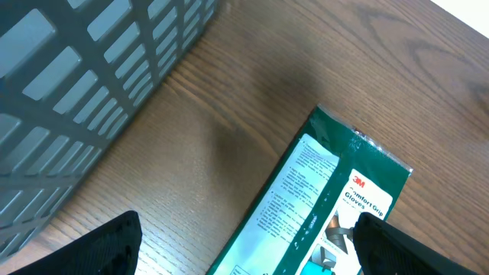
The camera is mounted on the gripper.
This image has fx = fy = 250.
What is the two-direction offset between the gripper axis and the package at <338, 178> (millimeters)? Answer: The gripper should go 105 millimeters right and 92 millimeters down.
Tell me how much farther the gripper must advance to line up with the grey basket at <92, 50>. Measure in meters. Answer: The grey basket at <92, 50>: 0.054 meters.
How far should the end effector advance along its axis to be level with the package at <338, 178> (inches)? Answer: Estimated 6.3 inches.
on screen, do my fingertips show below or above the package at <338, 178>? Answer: The fingertips appear below the package at <338, 178> in the picture.
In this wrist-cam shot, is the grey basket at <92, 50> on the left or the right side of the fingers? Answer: Left, judging by the image.
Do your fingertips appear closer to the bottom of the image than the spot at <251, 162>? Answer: Yes.
